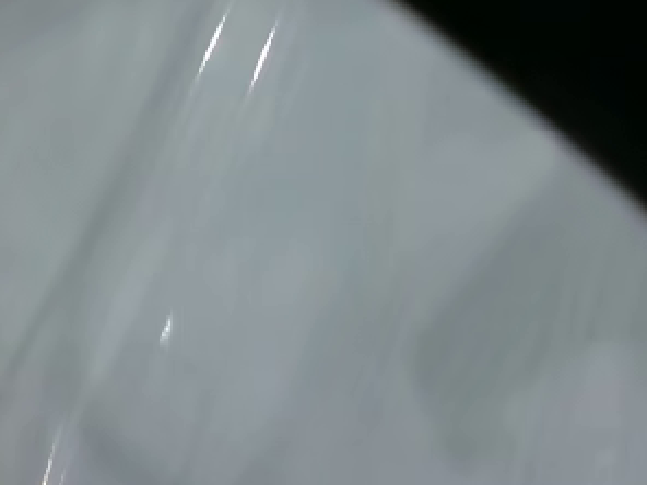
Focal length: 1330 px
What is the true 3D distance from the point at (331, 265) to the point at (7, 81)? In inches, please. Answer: 4
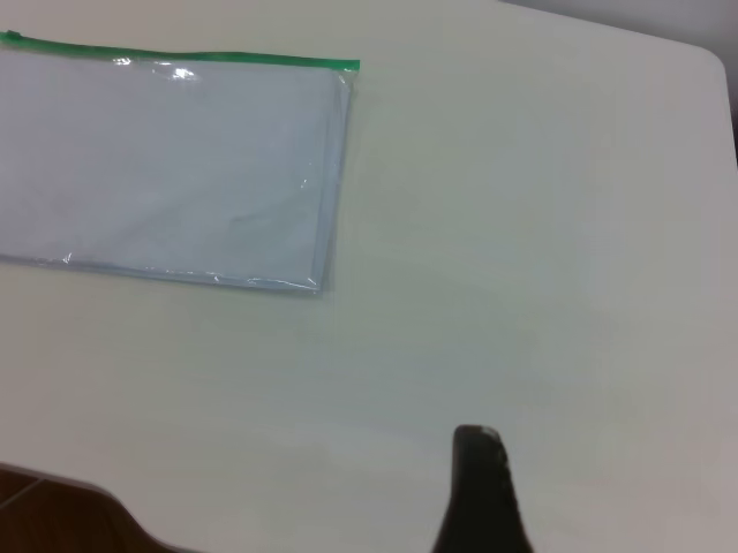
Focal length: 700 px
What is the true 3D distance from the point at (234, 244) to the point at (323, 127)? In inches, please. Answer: 6
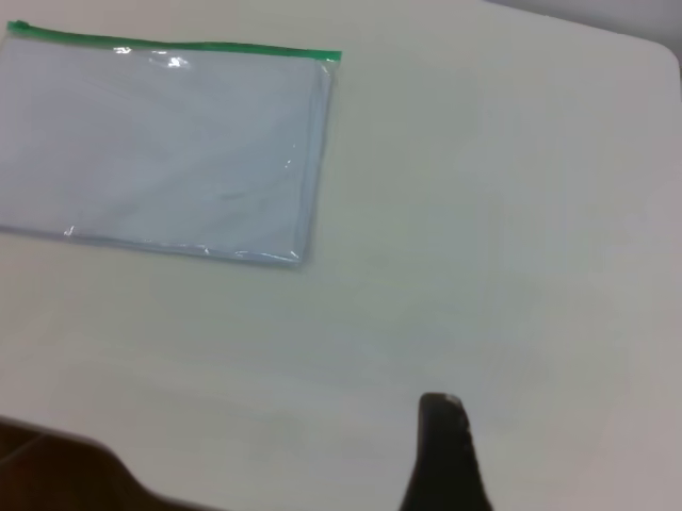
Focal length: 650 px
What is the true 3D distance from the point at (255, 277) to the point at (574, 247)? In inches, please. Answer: 11
